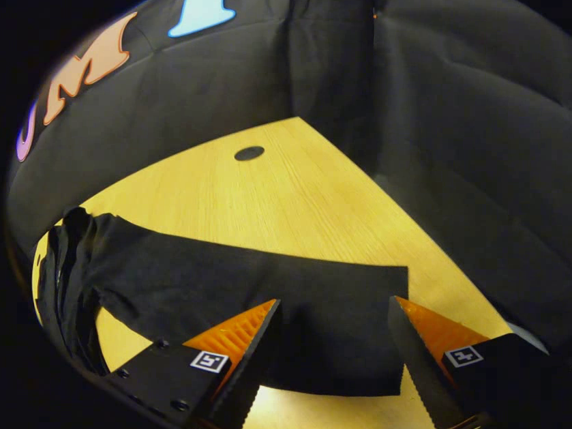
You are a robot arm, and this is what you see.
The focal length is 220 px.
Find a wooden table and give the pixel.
(x=279, y=196)

